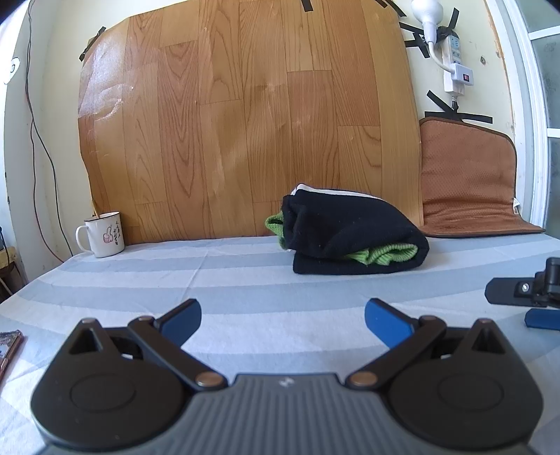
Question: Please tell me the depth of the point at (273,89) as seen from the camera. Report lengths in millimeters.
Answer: I'd estimate 458 mm.

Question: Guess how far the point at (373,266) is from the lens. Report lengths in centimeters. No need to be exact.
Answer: 31 cm from the camera.

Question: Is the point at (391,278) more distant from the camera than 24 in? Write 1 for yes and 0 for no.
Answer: 0

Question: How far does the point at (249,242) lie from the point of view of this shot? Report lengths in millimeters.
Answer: The point at (249,242) sits about 494 mm away.

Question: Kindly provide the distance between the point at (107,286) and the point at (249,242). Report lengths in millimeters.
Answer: Somewhere around 271 mm.

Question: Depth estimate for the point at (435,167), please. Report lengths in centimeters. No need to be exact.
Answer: 50 cm.

